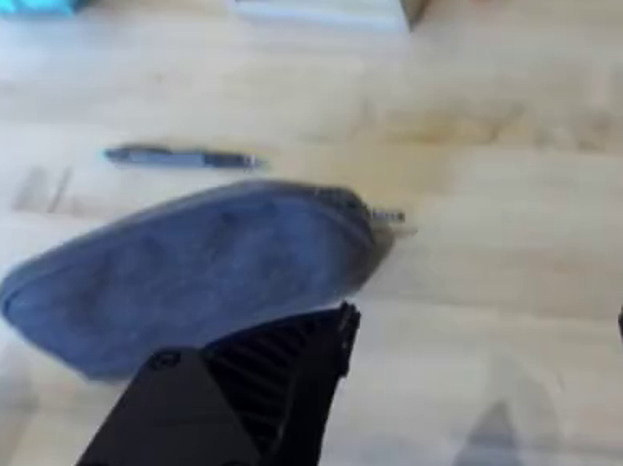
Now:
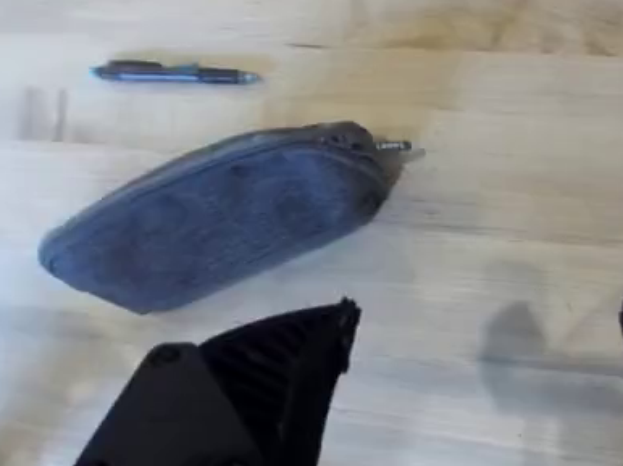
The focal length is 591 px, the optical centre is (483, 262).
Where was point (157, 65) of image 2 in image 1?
[165, 151]
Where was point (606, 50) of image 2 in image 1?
[595, 147]
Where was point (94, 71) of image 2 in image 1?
[103, 154]
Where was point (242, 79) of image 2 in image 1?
[247, 163]
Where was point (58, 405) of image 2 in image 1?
out of view
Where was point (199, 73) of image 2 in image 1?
[205, 157]
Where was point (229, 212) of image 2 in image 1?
[211, 261]
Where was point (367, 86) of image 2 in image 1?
[367, 172]
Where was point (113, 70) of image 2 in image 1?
[122, 153]
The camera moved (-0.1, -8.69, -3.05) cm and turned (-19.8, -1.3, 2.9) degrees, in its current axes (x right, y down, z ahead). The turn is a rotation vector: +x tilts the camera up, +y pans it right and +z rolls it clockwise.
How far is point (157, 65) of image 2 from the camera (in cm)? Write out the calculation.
Match in image 1: (165, 151)
Lens distortion: small
Corrected for the turn = (165, 151) rotated by (19.8, 1.3, -2.9) degrees = (130, -63)
Shift in y = -63 - 65 = -128 px
Pixels from centre = -63 - 262 = -325 px
Depth = (focal length * move down - pixels from centre * move ahead) / shift = (591 * (-8.69) - (-325) * (-3.05)) / (-128) = (-5135.79 - 991.25) / (-128) = -6127.04 / (-128) = 47.9 cm
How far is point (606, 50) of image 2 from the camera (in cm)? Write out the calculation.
Match in image 1: (595, 147)
Lens distortion: small
Corrected for the turn = (595, 147) rotated by (19.8, 1.3, -2.9) degrees = (614, -99)
Shift in y = -99 - 50 = -149 px
Pixels from centre = -99 - 262 = -361 px
Depth = (focal length * move down - pixels from centre * move ahead) / shift = (591 * (-8.69) - (-361) * (-3.05)) / (-149) = (-5135.79 - 1101.05) / (-149) = -6236.84 / (-149) = 41.9 cm
